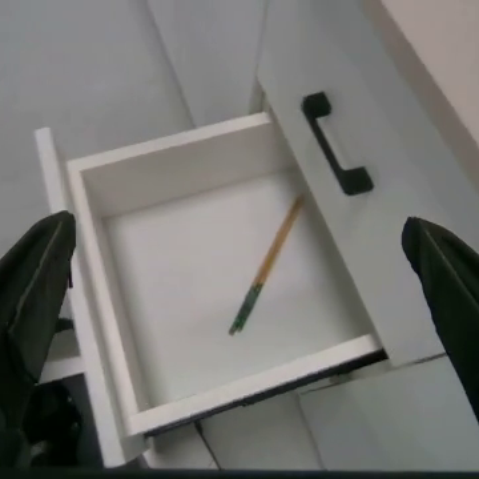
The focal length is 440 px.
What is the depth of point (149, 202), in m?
0.65
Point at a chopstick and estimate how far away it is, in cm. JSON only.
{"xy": [262, 273], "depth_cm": 64.5}
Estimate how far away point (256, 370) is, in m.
0.59
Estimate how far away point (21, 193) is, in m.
1.13
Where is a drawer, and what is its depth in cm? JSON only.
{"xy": [177, 200], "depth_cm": 66.0}
